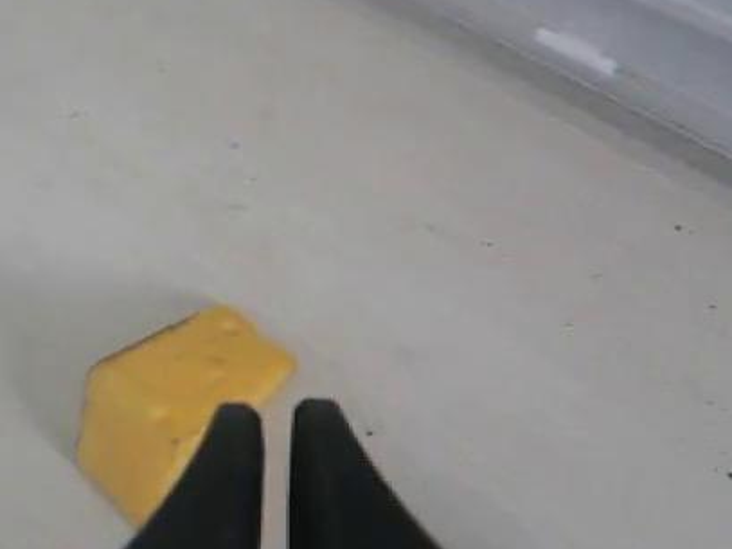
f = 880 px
does the point at (481,121) sit closer to the lens than the point at (297,380) does
True or false?
Answer: false
What is the distance between the camera and the point at (105,67)? A rough figure will do.
Answer: The image puts the point at (105,67) at a depth of 36 centimetres.
Where along the depth axis is the point at (53,152), counting from the camera? A rough figure will do.
Answer: The estimated depth of the point at (53,152) from the camera is 33 centimetres.
